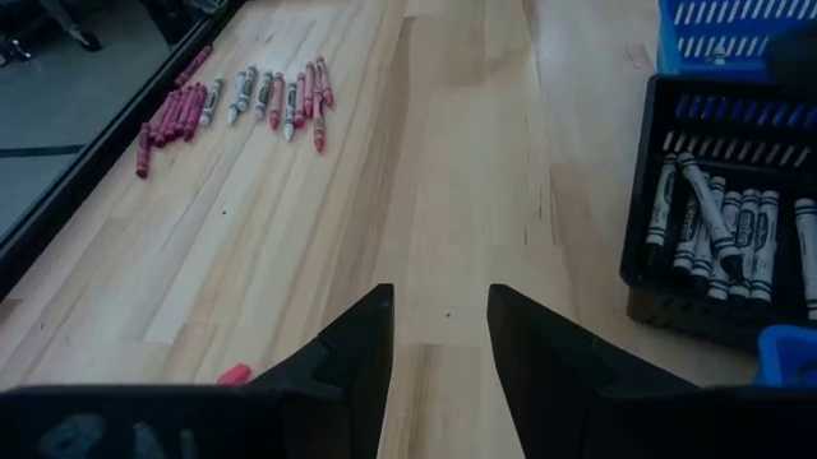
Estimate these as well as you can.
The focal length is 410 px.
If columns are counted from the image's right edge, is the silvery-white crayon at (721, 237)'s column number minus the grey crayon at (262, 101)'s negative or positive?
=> negative
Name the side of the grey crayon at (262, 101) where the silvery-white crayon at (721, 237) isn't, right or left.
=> left
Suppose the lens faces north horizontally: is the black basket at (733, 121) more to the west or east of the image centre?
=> east
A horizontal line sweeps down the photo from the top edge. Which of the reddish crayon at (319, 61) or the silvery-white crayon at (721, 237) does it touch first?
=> the reddish crayon
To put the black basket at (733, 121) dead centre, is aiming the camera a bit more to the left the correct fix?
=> no
